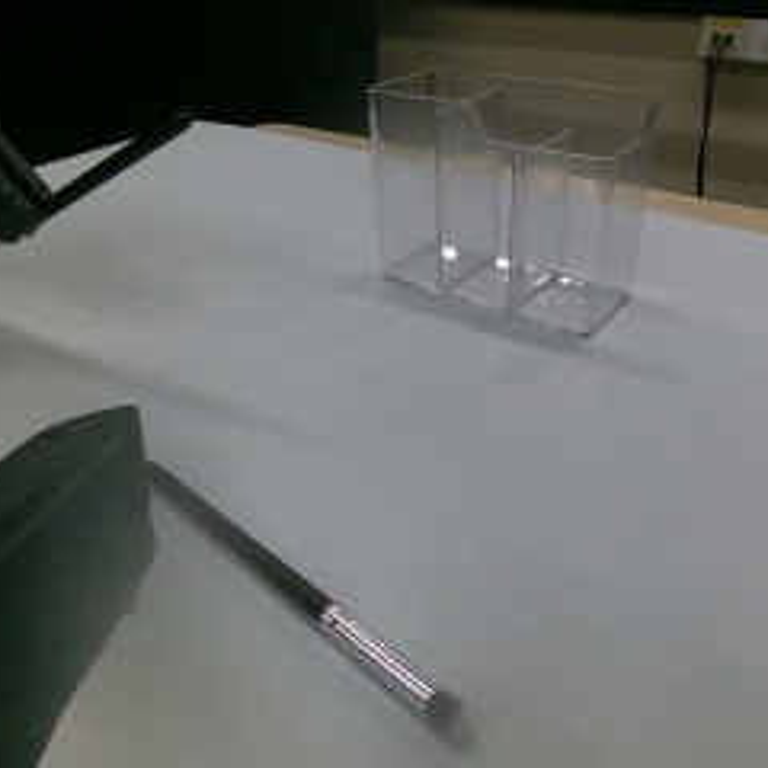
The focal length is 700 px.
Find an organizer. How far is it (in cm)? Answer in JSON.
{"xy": [510, 155], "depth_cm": 30.3}
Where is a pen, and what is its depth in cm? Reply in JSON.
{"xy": [430, 699], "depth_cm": 17.8}
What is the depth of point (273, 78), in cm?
119.8
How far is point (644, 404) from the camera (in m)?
0.285
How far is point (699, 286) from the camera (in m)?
0.370
